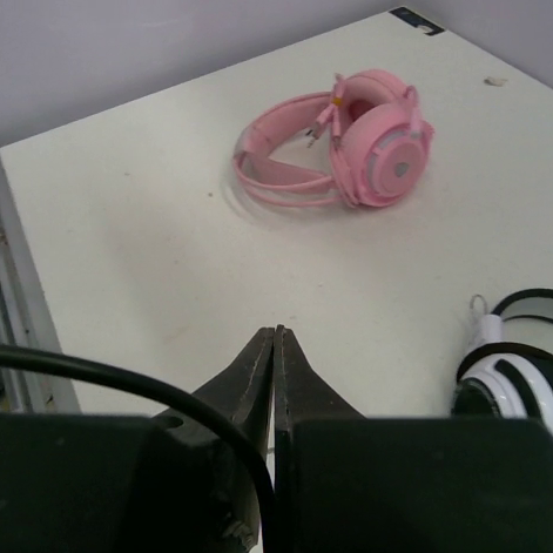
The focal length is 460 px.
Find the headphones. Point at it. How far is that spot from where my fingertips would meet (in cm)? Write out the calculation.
Where the fingertips would meet: pixel (274, 340), depth ~ 14.9 cm
Headphones: pixel (380, 135), depth ~ 44.4 cm
Forward = object depth - fingertip depth = 44.4 - 14.9 = 29.5 cm
Right of the fingertips ~ 9.0 cm
Down from the fingertips ~ -16.5 cm
Distance = sqrt(forward**2 + right**2 + down**2) = sqrt(29.5**2 + 9.0**2 + (-16.5)**2) = 35.0 cm
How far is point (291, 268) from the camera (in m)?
0.474
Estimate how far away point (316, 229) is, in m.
0.503
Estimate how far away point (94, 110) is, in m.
0.681
